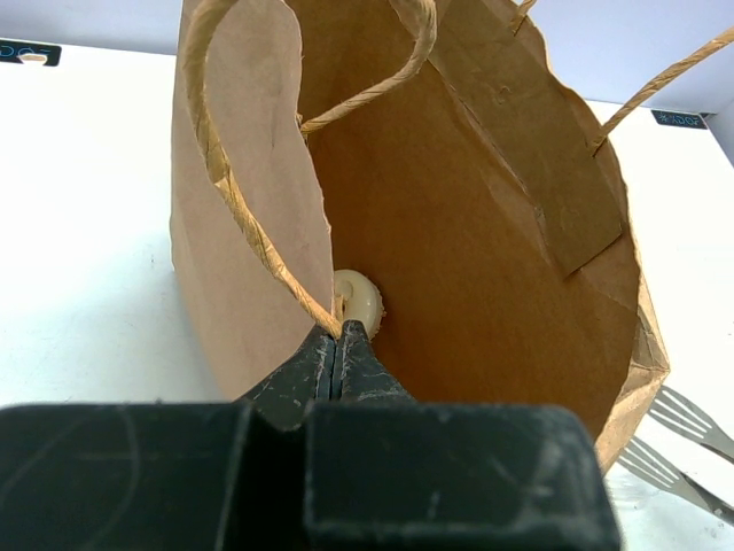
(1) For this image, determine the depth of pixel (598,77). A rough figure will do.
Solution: Approx. 68 cm.
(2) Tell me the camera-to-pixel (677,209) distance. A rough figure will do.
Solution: Approx. 65 cm.
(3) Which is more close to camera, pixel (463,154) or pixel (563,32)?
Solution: Pixel (463,154).
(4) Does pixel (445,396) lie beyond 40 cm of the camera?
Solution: No.
